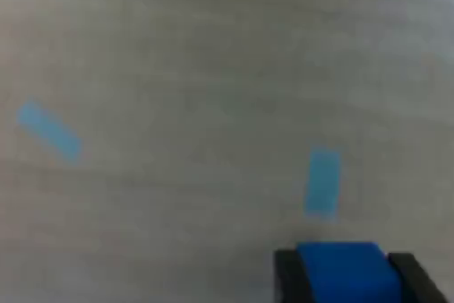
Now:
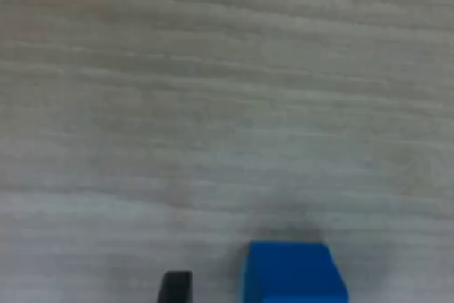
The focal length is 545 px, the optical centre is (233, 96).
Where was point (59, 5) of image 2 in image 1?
out of view
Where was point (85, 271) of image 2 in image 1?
out of view
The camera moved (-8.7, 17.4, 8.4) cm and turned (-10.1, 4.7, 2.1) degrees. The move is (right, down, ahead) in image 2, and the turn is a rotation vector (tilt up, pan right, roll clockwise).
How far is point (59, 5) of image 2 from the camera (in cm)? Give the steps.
Same point in image 1: out of view, so can't triangulate
Estimated depth ≈ 14.3 cm
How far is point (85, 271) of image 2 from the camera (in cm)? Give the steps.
Same point in image 1: out of view, so can't triangulate
Estimated depth ≈ 16.9 cm
